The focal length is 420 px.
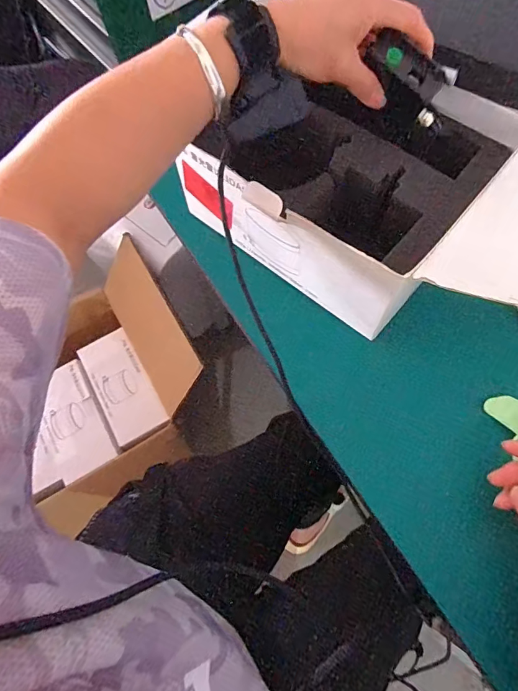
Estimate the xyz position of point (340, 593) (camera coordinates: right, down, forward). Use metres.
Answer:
(0.109, 0.331, 0.565)

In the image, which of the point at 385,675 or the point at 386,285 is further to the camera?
the point at 385,675

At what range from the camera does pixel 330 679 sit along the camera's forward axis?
518 mm

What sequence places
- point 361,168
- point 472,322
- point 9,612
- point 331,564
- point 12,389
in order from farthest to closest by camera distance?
point 331,564 → point 472,322 → point 361,168 → point 12,389 → point 9,612

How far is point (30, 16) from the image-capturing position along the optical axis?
116.5cm

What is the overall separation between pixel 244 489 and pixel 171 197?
0.420m

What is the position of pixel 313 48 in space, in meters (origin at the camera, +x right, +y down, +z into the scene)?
(0.040, -0.220, 0.313)

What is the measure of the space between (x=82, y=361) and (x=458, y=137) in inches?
34.79

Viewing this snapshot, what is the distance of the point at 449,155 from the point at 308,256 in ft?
0.527

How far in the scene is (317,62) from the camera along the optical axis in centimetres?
32.1

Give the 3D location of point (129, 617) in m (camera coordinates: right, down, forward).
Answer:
(-0.066, 0.139, 0.215)

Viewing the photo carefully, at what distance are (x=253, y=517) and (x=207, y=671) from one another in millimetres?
362

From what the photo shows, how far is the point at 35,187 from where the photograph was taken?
0.820 feet

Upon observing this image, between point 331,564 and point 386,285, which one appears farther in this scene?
point 331,564

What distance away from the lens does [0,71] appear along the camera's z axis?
100.9 cm

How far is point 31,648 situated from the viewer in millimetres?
170

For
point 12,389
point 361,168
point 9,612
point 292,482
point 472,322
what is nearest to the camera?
point 9,612

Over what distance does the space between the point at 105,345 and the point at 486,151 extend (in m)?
0.872

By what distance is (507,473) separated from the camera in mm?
340

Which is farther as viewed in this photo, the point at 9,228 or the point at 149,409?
the point at 149,409

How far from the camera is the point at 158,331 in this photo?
102.0cm

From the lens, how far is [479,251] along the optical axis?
1.041 ft

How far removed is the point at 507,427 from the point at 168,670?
33.2 cm
